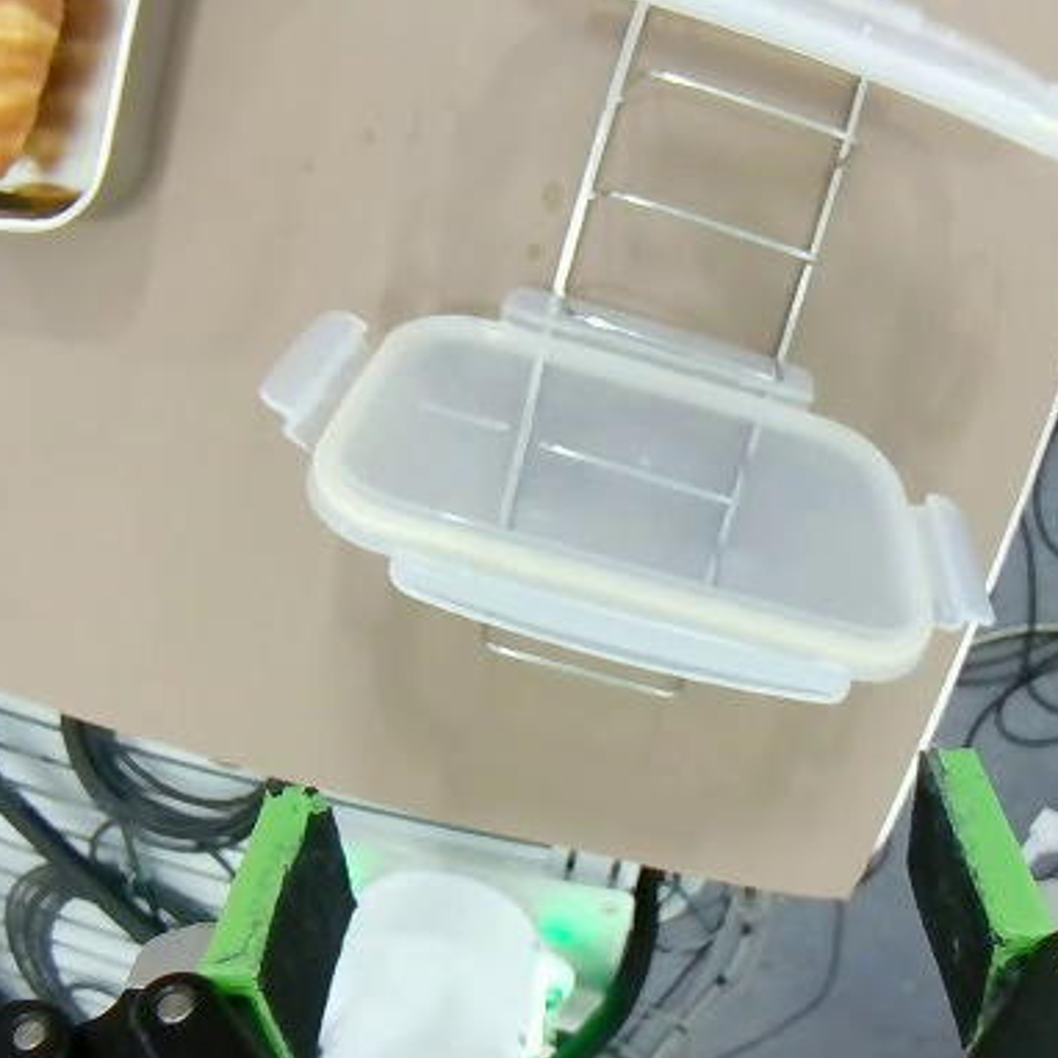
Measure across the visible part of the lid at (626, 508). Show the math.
Actual span: about 20.9 cm
Edges: (326, 423), (987, 611)
Span in the image = sqrt((987 - 326)^2 + (611 - 423)^2) = 687 px
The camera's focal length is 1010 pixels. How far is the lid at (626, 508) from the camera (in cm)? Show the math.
Depth = focal length * actual span / span in the image = 1010 * 20.9 / 687 = 30.7 cm
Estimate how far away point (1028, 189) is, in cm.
36.9
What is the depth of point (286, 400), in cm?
27.6
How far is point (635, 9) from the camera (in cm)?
34.4
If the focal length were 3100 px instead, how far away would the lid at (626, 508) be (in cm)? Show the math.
Depth = focal length * actual span / span in the image = 3100 * 20.9 / 687 = 94.3 cm
